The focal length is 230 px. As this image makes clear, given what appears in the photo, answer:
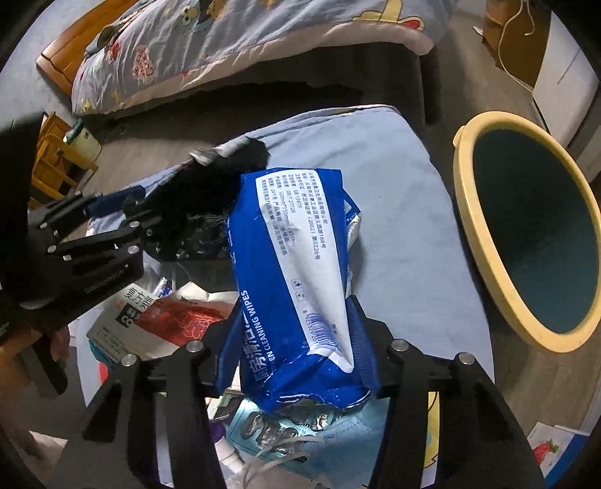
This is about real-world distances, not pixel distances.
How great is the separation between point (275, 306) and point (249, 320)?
0.015 meters

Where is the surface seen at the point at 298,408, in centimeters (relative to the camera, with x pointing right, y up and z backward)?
(0.1, -11.1, -13.1)

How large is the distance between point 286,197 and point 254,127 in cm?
58.8

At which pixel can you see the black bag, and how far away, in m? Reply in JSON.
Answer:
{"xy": [210, 199], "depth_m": 0.163}

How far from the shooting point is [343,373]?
9.6 centimetres

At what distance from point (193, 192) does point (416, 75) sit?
15.01 inches

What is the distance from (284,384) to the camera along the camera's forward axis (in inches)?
3.78

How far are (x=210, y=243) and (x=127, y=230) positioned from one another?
0.062 meters

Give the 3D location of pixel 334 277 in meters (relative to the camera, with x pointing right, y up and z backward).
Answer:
(0.017, -0.015, -0.107)

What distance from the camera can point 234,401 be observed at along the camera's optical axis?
0.134 meters

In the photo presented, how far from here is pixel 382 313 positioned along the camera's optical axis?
0.154m

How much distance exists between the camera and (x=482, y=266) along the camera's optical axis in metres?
0.125

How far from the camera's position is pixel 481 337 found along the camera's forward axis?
0.410 ft

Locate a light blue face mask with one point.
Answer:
(338, 448)

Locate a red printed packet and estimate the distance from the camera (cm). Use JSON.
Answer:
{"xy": [180, 316], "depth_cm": 14.6}

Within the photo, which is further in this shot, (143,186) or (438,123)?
(438,123)

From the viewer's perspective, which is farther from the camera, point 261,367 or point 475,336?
point 475,336

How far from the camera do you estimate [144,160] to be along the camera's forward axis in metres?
0.710

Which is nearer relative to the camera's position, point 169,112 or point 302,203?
point 302,203

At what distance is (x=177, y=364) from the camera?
2.44 inches
